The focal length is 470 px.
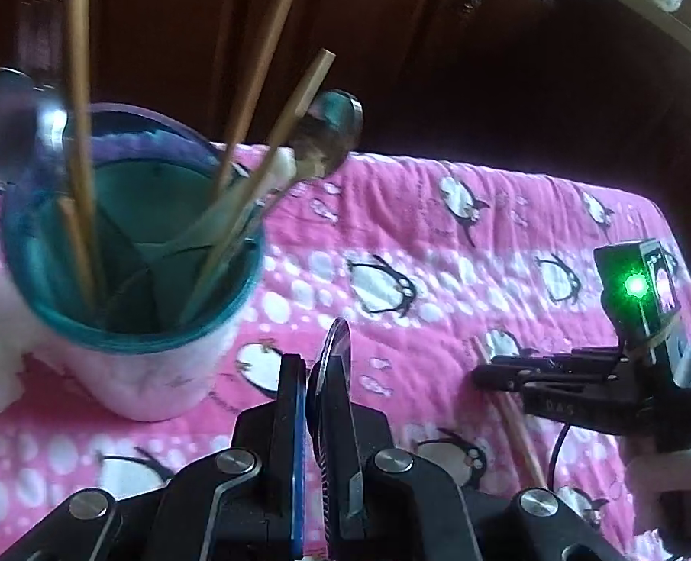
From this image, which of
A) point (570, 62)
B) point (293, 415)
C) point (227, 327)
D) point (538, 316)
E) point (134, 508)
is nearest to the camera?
point (134, 508)

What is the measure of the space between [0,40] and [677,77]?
138.6 centimetres

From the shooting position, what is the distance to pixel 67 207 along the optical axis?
19.3cm

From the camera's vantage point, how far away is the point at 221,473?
0.077 metres

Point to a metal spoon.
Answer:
[336, 353]

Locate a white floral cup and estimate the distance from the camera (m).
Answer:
[137,303], 0.215 m

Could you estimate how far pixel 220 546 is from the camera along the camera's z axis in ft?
0.219

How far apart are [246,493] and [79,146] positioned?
185mm

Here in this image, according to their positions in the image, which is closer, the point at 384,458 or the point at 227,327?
the point at 384,458

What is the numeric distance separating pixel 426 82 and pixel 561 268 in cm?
74.7

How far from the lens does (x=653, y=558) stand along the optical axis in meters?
0.267

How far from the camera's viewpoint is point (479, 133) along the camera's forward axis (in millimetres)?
1198

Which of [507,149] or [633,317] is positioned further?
[507,149]

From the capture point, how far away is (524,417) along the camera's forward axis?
1.066 feet

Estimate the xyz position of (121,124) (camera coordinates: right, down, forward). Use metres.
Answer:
(-0.112, -0.078, 0.208)

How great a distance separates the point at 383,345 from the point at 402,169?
147mm

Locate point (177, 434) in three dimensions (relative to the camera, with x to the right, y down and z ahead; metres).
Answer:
(-0.096, 0.090, 0.250)

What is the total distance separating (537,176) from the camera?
44.2 cm

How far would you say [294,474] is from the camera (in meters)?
0.082
